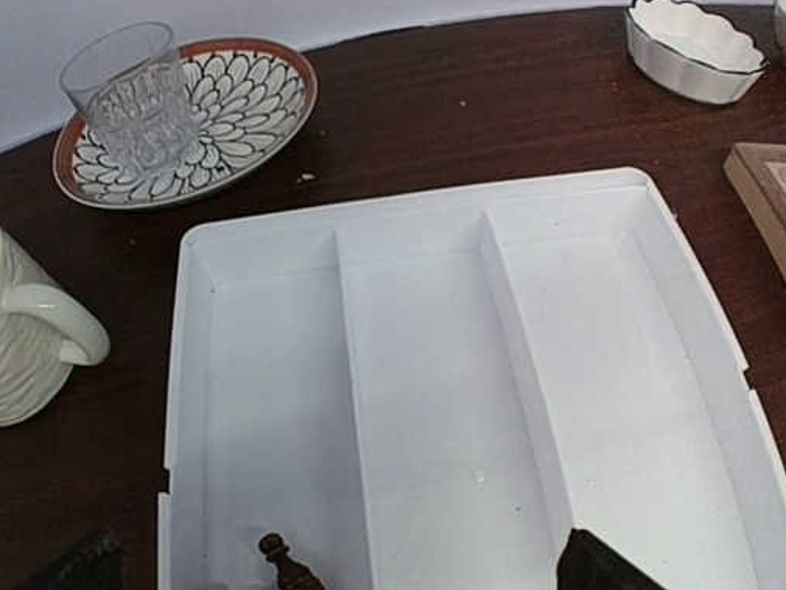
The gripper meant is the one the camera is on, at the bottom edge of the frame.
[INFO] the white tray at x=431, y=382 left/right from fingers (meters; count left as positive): -0.044
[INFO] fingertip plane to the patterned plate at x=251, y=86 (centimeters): 37.4
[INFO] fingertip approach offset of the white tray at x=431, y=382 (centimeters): 15.0
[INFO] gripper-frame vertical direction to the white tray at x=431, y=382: down
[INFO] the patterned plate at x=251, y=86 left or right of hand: left
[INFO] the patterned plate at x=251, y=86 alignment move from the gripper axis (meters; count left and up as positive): 0.075, 0.077
